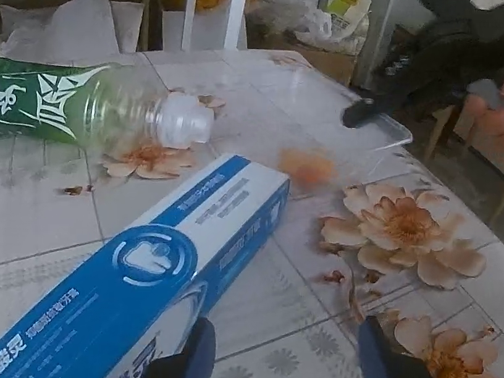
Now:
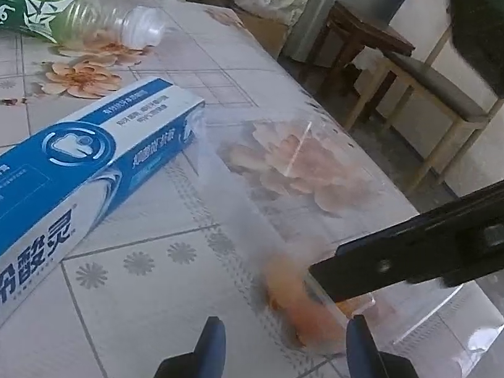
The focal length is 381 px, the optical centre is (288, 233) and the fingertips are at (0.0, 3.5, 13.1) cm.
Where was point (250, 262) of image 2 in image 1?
[356, 362]
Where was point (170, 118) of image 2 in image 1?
[253, 209]
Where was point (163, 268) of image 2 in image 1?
out of view
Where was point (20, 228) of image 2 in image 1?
[100, 369]
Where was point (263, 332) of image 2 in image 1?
out of view
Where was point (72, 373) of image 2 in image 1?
out of view
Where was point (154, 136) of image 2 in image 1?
[239, 234]
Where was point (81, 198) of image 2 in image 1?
[165, 323]
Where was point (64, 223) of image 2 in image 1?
[149, 352]
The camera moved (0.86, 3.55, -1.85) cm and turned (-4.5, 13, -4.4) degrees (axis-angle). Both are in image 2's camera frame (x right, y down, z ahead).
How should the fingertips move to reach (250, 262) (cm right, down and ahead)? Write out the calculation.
Match in image 1: (356, 362)
Lens distortion: too large to triangulate
Depth by eye ≈ 20.7 cm
Right of the camera = (x - centre x) × depth / focal length = (250 - 288) × 20.7 / 381 = -2.1 cm
Down from the camera = (y - centre y) × depth / focal length = (262 - 233) × 20.7 / 381 = 1.6 cm
Offset = (right, down, depth) - fingertips = (-2.1, 1.6, 20.7) - (0.0, 3.5, 13.1) = (-2.1, -1.9, 7.6) cm
If I closed now, would that point be between the fingertips? no
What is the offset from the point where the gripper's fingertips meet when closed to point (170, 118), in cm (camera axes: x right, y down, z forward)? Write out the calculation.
Match in image 1: (253, 209)
Lens distortion: too large to triangulate
Depth by eye ≈ 20.6 cm
Right of the camera ≈ -6.8 cm
Down from the camera ≈ -6.6 cm
Offset = (right, down, depth) - fingertips = (-6.8, -6.6, 20.6) - (0.0, 3.5, 13.1) = (-6.8, -10.1, 7.5) cm
If I closed now, would that point be between the fingertips? no
